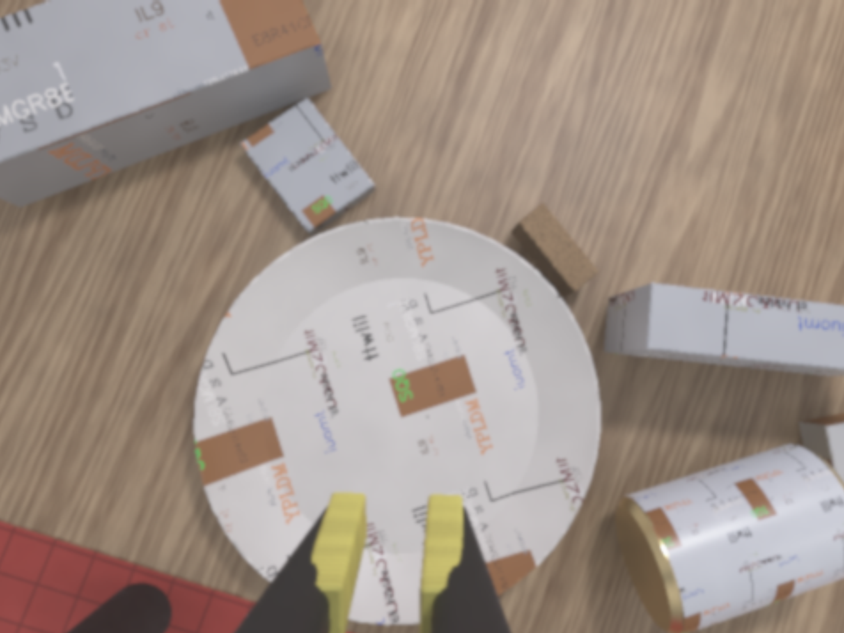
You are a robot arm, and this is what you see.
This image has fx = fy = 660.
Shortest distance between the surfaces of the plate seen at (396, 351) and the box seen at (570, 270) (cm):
0.7 cm
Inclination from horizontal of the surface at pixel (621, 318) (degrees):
90 deg
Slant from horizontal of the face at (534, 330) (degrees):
33 deg
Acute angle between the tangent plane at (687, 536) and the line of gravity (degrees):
59 deg
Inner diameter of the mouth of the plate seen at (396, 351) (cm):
21.8 cm
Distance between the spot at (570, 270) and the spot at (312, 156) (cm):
15.9 cm
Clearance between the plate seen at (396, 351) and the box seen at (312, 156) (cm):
1.2 cm
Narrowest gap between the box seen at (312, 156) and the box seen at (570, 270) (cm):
8.4 cm
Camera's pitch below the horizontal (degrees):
85 deg
